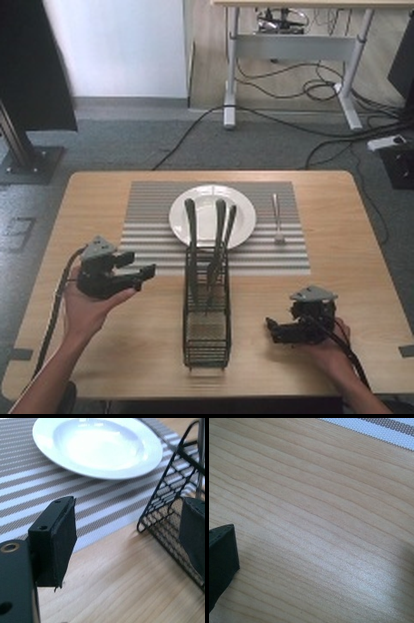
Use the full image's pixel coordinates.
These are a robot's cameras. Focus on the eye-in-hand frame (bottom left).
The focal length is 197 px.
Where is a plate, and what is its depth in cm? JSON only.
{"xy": [96, 440], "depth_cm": 36.1}
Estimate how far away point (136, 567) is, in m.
0.22
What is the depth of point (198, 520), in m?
0.09
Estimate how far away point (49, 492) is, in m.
0.27
